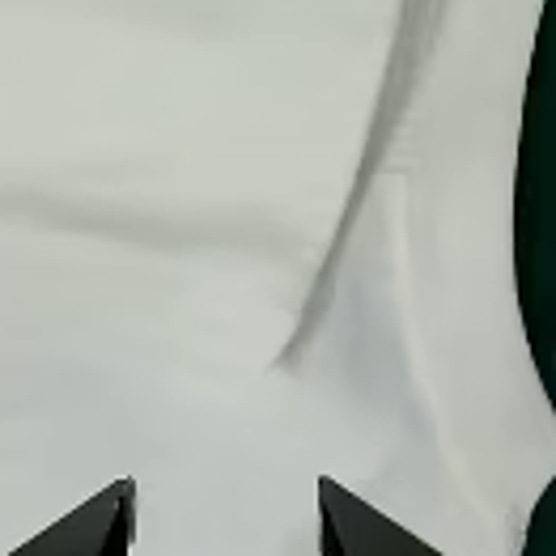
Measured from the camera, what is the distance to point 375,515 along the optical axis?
15.2 centimetres

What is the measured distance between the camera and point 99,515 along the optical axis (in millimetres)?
145

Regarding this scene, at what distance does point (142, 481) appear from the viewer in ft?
0.997

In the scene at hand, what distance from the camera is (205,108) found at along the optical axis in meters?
0.278
